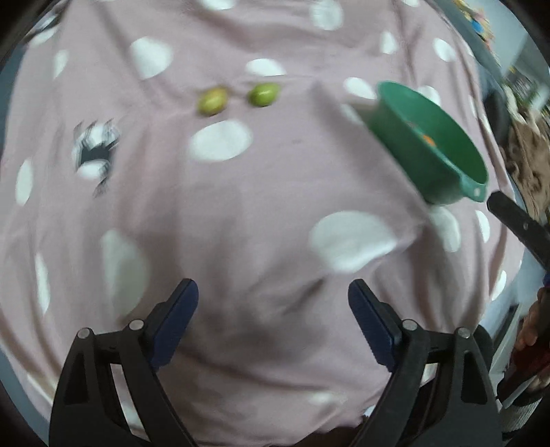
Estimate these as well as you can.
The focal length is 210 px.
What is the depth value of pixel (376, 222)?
16.6 centimetres.
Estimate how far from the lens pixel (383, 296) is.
Its depth is about 15.4 centimetres.
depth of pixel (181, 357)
10.7 centimetres or so.
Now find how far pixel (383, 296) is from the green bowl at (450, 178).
It's about 14.1 centimetres.
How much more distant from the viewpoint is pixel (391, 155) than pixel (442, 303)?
by 4.4 centimetres
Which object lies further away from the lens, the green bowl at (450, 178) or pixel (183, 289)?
It would be the green bowl at (450, 178).
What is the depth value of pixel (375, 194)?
About 19.6 centimetres.
